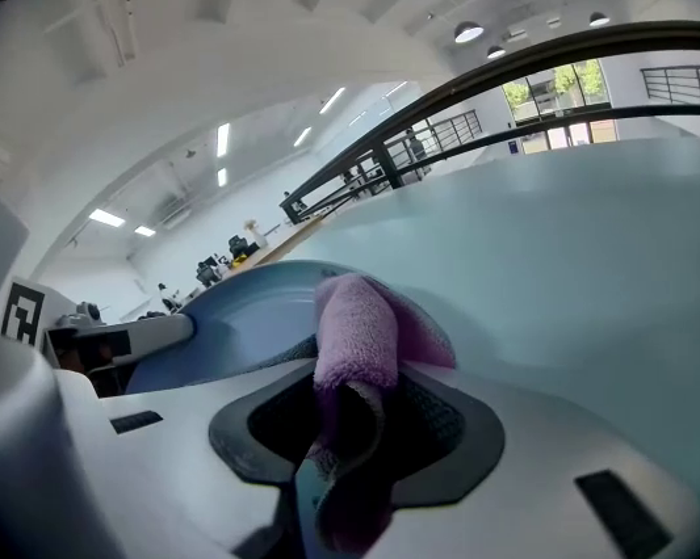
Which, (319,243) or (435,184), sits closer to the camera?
(435,184)

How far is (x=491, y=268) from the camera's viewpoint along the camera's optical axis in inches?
6.71

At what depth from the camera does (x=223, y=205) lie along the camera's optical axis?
4.800m

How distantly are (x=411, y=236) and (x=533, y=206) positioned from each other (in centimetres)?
19.1

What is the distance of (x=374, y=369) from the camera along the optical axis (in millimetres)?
76

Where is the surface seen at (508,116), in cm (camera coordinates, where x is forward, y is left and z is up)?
(366.5, -470.8, 475.7)

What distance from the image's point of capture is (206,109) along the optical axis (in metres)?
1.357

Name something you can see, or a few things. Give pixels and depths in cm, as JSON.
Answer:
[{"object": "plate", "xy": [233, 324], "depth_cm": 18.0}, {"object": "cloth", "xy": [355, 341], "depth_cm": 8.9}]

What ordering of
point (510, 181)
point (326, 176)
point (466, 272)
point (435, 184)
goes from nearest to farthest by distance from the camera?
point (466, 272), point (510, 181), point (435, 184), point (326, 176)

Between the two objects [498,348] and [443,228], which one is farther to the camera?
[443,228]

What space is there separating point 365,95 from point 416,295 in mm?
5996

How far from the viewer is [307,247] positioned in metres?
0.654

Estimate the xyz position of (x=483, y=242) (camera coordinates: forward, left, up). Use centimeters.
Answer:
(20.6, -16.1, 4.3)

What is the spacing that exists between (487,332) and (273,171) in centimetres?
654.0

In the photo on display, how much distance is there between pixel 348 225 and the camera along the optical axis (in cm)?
61.1

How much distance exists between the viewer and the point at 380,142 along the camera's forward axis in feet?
2.509

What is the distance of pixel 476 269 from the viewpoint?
182mm

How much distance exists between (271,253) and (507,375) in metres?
1.286
